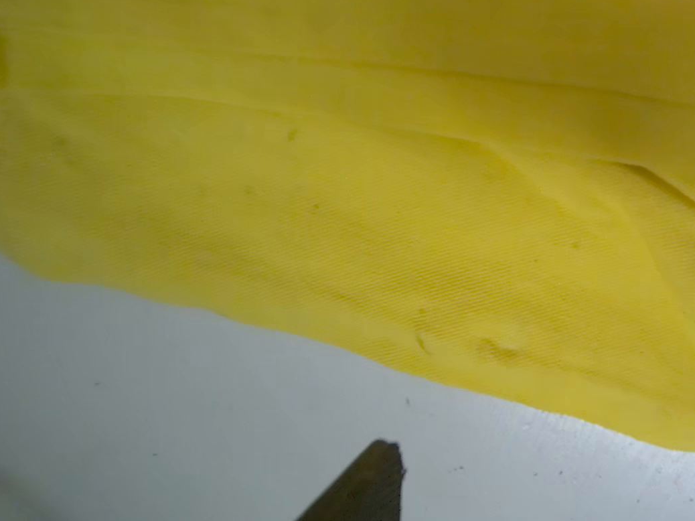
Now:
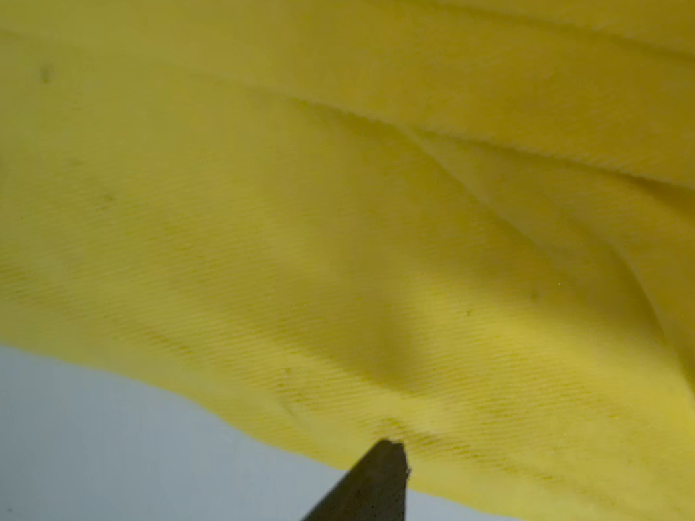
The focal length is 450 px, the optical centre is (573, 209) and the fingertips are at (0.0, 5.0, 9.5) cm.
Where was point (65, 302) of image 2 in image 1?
[281, 276]
